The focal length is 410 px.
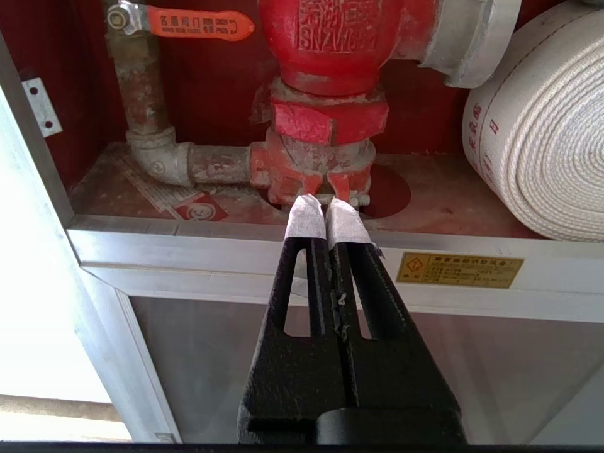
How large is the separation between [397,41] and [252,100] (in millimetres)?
188

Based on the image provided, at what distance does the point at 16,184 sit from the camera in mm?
294

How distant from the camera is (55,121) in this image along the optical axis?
29.2cm

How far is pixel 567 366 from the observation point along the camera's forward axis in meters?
0.397

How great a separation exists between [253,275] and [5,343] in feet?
2.544

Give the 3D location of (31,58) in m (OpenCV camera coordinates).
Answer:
(-0.207, -0.129, 0.306)

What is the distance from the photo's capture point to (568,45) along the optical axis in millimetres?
268

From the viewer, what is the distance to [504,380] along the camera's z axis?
0.420m

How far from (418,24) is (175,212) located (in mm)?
241

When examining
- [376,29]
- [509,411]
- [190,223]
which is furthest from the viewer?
[509,411]

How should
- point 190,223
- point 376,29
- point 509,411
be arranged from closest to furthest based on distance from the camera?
point 376,29 → point 190,223 → point 509,411

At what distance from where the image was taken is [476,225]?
0.347 m

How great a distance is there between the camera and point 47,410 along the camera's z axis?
0.968m

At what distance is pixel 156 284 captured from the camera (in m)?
0.351

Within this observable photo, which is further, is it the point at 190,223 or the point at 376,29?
the point at 190,223

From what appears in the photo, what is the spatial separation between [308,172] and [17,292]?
66.3 centimetres

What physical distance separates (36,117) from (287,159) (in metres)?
0.183

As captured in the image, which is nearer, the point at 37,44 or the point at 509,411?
the point at 37,44

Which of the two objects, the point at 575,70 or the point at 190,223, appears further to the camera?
the point at 190,223

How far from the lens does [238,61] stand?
15.54 inches

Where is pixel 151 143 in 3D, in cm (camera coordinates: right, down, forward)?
(-12.8, -7.0, 34.6)

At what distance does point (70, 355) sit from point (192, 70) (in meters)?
0.714

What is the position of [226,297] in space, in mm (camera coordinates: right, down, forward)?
(-66, 63, 357)
